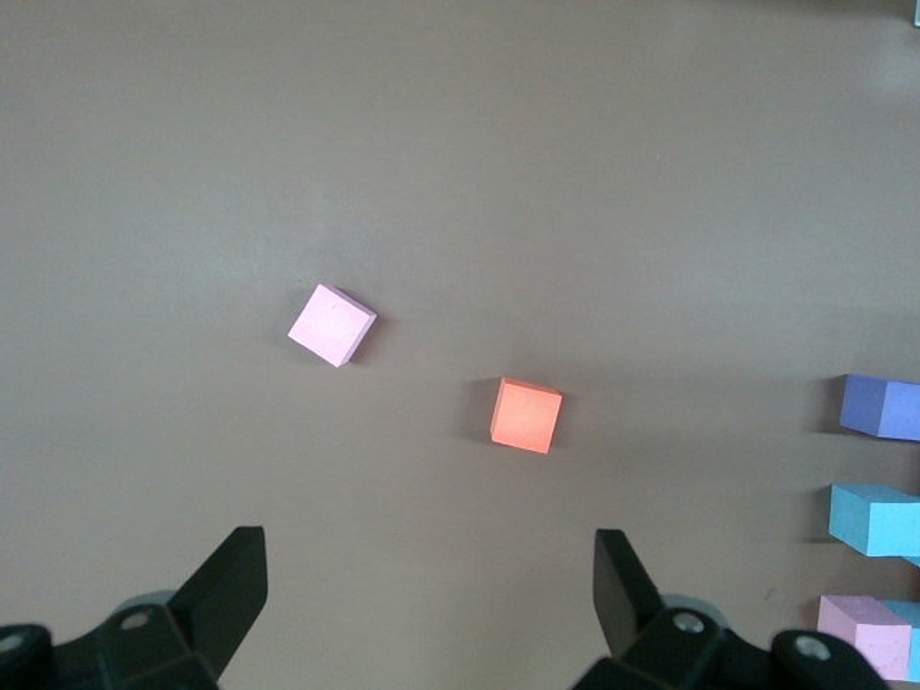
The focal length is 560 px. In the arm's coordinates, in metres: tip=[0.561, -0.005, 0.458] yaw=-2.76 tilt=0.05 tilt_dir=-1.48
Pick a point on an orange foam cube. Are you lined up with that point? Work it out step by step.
Orange foam cube: pixel (525, 416)
Going straight down, the gripper lands at: (450, 391)
Offset right in the picture ≈ 0.077 m
Offset up in the picture ≈ -0.021 m
Picture right, in the arm's axes = (cos(yaw), sin(yaw)) = (cos(-2.76), sin(-2.76)) = (-0.928, -0.372)
Picture up, in the arm's axes = (-sin(yaw), cos(yaw)) = (0.372, -0.928)
Move = offset right · picture right + offset up · picture up = 0.077 · (-0.928, -0.372) + (-0.021) · (0.372, -0.928) = (-0.079, -0.009) m
New position = tip + move = (0.561, -0.005) + (-0.079, -0.009) = (0.482, -0.014) m
Distance to move = √((-0.079)² + (-0.009)²) = 0.080 m
Lined up (within 0.02 m)? 0.080 ≥ 0.02, so no
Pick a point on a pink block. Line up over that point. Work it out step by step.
Pink block: pixel (331, 327)
Going straight down, the gripper lands at: (450, 391)
Offset right in the picture ≈ -0.118 m
Offset up in the picture ≈ 0.074 m
Picture right, in the arm's axes = (cos(yaw), sin(yaw)) = (cos(-2.76), sin(-2.76)) = (-0.928, -0.372)
Picture up, in the arm's axes = (-sin(yaw), cos(yaw)) = (0.372, -0.928)
Move = offset right · picture right + offset up · picture up = -0.118 · (-0.928, -0.372) + 0.074 · (0.372, -0.928) = (0.137, -0.025) m
New position = tip + move = (0.561, -0.005) + (0.137, -0.025) = (0.698, -0.030) m
Distance to move = √(0.137² + (-0.025)²) = 0.139 m
Already lined up (within 0.02 m)? 0.139 ≥ 0.02, so no
